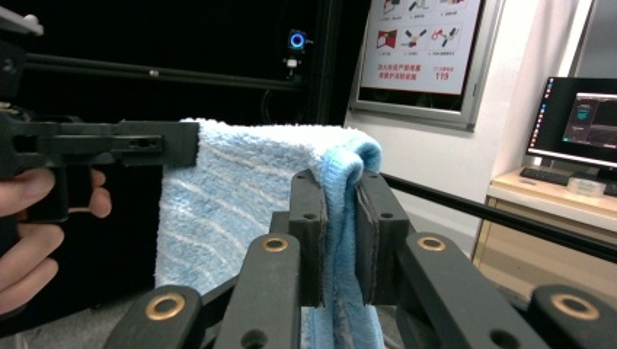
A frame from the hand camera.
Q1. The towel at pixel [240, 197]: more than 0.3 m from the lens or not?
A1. no

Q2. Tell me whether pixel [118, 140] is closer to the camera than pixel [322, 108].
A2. yes

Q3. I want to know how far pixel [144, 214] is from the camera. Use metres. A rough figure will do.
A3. 1.3 m, roughly.

